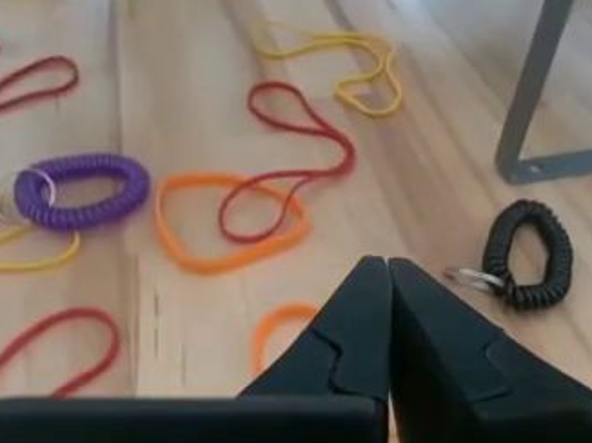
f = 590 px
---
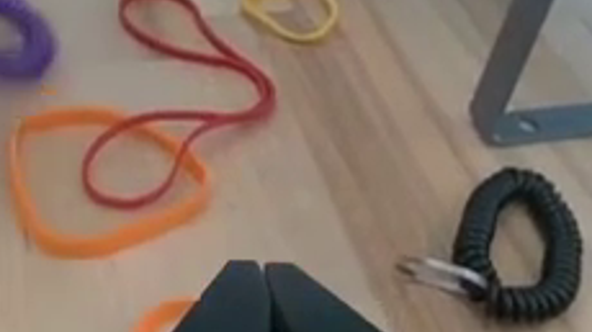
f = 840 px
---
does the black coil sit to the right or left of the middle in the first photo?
right
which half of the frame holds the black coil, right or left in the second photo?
right
